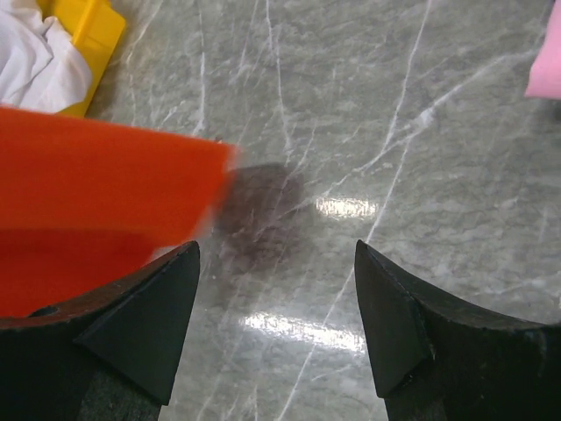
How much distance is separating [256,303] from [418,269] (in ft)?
0.567

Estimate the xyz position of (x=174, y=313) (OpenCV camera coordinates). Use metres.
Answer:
(-0.039, 0.036, 0.119)

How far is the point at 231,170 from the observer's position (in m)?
0.406

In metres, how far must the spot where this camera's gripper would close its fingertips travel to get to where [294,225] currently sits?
0.216

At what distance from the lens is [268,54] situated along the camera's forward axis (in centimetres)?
39.9

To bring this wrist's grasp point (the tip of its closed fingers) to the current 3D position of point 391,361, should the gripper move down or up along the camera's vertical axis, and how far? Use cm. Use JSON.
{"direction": "down", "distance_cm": 2.5}

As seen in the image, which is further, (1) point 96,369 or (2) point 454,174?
(2) point 454,174

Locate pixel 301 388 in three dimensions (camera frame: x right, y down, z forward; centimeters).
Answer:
(1.5, 18.1, 34.5)

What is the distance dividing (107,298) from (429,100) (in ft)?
1.039

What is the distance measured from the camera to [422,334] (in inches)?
2.93

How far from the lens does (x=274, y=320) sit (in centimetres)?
36.5

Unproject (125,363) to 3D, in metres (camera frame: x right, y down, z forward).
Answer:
(-0.040, 0.038, 0.084)

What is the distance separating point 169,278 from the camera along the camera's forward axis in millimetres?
114

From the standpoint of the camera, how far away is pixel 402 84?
0.330 metres

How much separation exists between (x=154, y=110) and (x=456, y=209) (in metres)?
0.395

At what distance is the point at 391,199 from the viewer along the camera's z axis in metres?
0.325

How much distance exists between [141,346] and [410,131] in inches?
11.76

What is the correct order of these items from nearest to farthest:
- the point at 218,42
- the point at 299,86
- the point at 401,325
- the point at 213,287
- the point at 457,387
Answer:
the point at 457,387 < the point at 401,325 < the point at 299,86 < the point at 213,287 < the point at 218,42

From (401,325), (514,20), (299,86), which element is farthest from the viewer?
(299,86)

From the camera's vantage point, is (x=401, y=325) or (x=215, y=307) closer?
(x=401, y=325)

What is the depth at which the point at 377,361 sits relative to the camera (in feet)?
0.367

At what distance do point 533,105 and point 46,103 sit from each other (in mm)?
565

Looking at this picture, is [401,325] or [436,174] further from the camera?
[436,174]

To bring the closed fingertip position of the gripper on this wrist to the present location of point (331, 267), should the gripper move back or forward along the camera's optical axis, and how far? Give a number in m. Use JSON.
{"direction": "forward", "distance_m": 0.195}

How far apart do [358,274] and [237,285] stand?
26.8 centimetres

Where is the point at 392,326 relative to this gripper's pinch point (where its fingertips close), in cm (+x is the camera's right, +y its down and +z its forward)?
(3.4, 1.4, -5.4)

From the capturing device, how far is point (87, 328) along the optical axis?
0.069 m
